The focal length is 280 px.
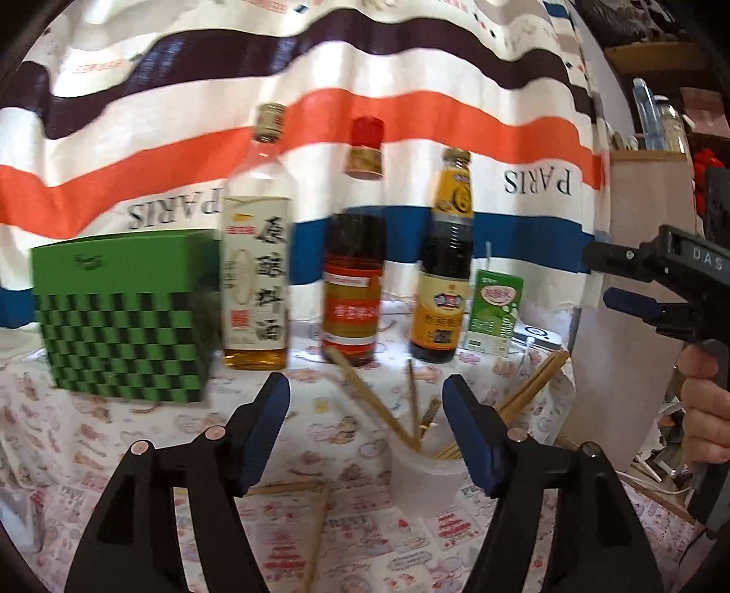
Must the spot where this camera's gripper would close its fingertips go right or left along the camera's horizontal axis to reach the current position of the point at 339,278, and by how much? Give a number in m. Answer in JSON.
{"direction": "left", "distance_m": 0.022}

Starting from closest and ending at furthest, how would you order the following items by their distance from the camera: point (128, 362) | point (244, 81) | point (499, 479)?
point (499, 479) < point (128, 362) < point (244, 81)

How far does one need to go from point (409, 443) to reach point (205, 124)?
14.91 inches

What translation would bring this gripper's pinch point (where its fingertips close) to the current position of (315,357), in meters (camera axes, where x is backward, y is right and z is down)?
(-0.161, -0.051, 0.021)

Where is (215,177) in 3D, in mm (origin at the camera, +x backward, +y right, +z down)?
(-270, -172, -149)

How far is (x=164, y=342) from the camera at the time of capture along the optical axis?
0.167 metres

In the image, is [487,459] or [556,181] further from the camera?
[556,181]

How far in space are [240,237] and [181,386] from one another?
0.436 feet

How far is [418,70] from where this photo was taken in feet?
0.771

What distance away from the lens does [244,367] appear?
9.76 inches

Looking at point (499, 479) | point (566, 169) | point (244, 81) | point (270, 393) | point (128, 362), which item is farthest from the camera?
point (566, 169)

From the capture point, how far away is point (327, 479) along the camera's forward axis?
28.2cm

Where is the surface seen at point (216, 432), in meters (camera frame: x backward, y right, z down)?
(-0.072, -0.046, 0.040)

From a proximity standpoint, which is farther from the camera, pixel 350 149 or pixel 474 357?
pixel 474 357

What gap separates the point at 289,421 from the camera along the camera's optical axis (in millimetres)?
245

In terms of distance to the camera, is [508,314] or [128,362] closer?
[128,362]

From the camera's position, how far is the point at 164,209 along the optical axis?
25.6cm

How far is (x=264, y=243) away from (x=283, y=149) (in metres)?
0.104

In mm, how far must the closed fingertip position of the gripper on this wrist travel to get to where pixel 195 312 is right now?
137

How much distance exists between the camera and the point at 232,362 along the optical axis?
0.247 metres

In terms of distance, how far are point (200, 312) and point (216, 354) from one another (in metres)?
0.069

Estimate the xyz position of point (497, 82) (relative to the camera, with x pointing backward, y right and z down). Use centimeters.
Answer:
(-27.6, 19.6, -32.4)

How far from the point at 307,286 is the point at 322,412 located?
0.129m

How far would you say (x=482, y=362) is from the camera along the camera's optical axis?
321mm

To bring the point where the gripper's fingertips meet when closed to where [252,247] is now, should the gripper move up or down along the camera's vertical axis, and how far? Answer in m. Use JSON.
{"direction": "up", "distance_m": 0.084}

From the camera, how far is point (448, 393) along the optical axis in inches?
4.31

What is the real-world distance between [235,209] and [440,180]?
212 millimetres
